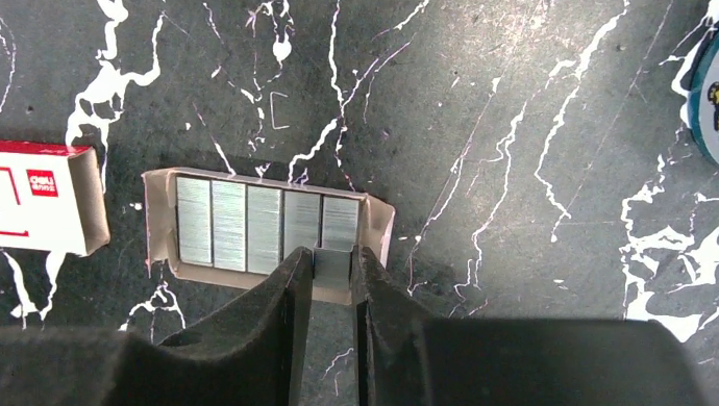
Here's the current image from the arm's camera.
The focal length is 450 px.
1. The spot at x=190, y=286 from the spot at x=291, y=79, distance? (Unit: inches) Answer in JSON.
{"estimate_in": 3.7}
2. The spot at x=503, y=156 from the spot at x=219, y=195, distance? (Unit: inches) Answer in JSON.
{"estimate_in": 3.9}
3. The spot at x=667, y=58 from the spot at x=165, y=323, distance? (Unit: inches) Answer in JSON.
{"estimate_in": 8.1}
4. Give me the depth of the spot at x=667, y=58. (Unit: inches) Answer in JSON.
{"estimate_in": 5.4}
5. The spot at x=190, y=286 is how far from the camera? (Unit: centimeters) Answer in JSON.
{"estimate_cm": 18.1}
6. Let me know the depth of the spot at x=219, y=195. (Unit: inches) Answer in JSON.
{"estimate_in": 6.2}
